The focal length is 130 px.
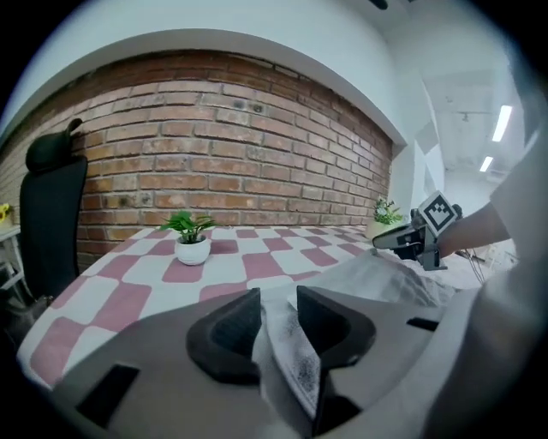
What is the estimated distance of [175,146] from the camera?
1.061ft

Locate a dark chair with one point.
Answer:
(51, 214)

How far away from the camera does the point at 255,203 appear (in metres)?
0.474

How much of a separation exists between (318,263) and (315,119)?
59.8cm

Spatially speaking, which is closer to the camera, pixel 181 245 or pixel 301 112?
pixel 181 245

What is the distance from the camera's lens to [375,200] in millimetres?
775

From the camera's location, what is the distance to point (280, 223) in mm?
532

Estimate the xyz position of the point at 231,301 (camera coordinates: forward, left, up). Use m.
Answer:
(0.077, 0.031, -0.055)

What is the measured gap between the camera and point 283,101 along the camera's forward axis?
41.1cm

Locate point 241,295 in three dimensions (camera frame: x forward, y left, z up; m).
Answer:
(0.090, 0.027, -0.057)

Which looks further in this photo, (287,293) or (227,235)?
(227,235)

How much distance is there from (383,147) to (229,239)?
1.148m

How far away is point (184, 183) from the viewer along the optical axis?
0.365m

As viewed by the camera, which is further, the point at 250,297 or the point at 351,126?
the point at 351,126

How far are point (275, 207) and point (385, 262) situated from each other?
40.8 cm

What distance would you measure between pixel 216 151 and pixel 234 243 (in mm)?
316

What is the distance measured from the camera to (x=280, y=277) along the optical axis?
0.206m

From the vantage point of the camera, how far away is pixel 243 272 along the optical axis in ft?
0.683
